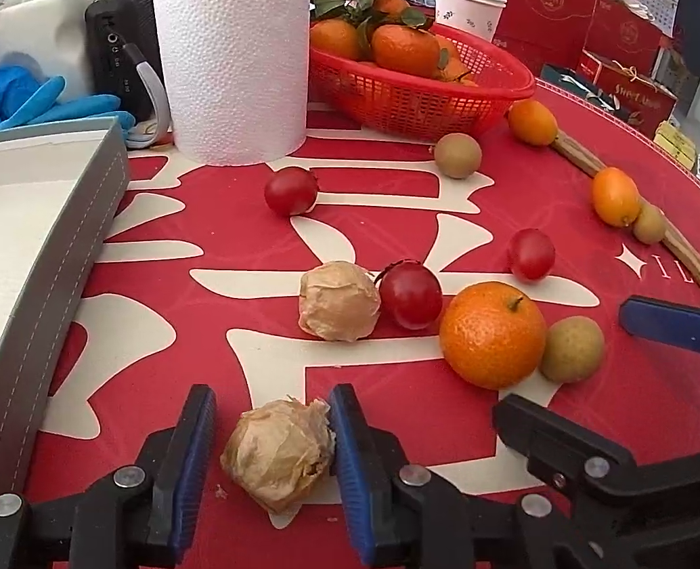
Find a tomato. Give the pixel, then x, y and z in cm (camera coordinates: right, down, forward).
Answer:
[410,294], at (2.0, 0.3, 13.9)

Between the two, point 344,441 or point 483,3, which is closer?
point 344,441

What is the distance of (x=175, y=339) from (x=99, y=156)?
0.264 feet

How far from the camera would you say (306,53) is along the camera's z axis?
187 mm

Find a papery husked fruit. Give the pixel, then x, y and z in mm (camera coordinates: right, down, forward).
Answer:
[280, 458], at (-16, 42, 93)

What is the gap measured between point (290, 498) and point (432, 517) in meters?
0.043

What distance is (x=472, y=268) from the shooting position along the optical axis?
17.8 cm

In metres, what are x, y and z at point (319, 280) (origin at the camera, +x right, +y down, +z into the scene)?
(-0.009, -0.001, 0.131)

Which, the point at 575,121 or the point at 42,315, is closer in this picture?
the point at 42,315

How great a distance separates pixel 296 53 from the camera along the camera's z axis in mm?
179

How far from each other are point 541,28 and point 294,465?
4.980 ft

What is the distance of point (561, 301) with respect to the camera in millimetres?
175

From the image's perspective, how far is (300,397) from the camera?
129 mm

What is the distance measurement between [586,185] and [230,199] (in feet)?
0.767

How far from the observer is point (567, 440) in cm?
10.0

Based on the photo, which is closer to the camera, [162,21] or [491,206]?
[162,21]

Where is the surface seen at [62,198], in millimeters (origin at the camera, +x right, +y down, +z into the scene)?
(-139, -44, 166)

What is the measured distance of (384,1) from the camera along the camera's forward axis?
21.6 centimetres

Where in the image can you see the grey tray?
(57, 265)

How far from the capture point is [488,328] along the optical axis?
0.407ft
